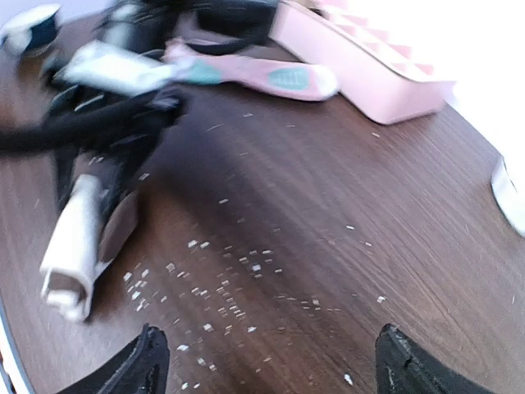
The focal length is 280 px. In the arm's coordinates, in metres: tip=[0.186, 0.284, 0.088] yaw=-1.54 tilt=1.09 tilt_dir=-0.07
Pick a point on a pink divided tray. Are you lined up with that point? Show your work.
Pink divided tray: at (392, 82)
Spot straight below the gripper: (246, 359)
Gap right in the picture ≈ 0.149 m
Gap up in the picture ≈ 0.263 m
Picture right, in the arm's axes = (cos(yaw), sin(yaw)) = (cos(-1.54), sin(-1.54)) = (0.031, -1.000)
Picture up, in the arm's axes = (-sin(yaw), cos(yaw)) = (1.000, 0.031)
Move = gap right · picture right + gap up · picture up = 0.149 · (0.031, -1.000) + 0.263 · (1.000, 0.031) = (0.268, -0.141) m
Goal = tip + move = (0.186, 0.284) + (0.268, -0.141) = (0.454, 0.143) m
Distance to move = √(0.268² + (-0.141)²) = 0.303 m
Lined up (within 0.02 m)? 0.303 ≥ 0.02, so no
